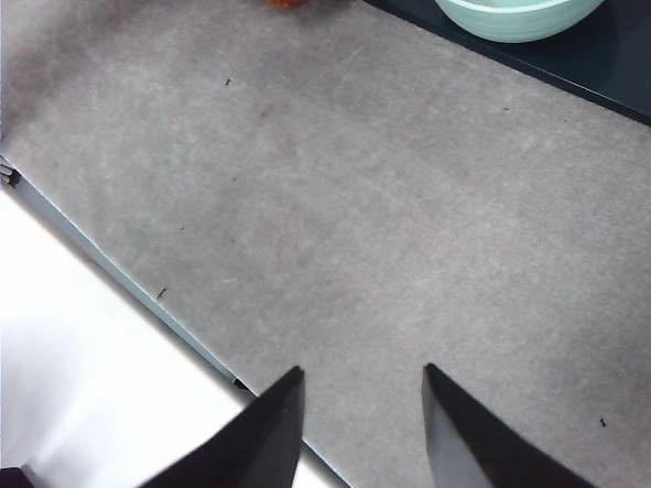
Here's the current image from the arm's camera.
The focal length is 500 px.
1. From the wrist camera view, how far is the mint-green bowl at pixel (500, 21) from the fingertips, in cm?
21.0
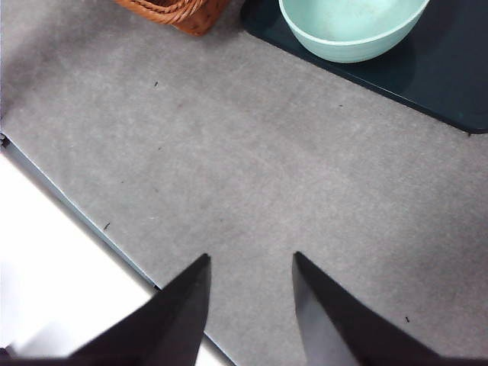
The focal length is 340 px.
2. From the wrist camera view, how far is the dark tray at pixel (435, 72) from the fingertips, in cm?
25.7
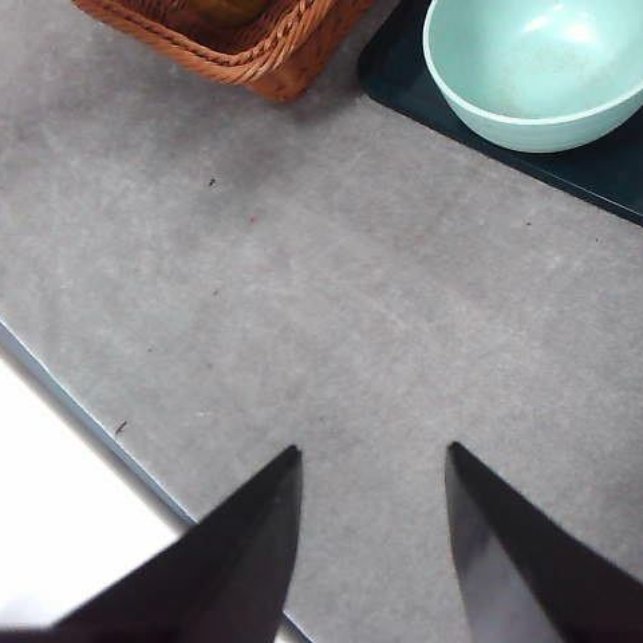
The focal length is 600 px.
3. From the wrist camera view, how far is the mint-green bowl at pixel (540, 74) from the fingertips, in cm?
28.7
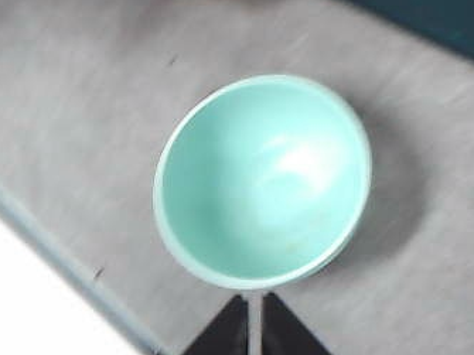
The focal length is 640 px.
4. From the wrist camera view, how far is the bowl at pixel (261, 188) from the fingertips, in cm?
26.9
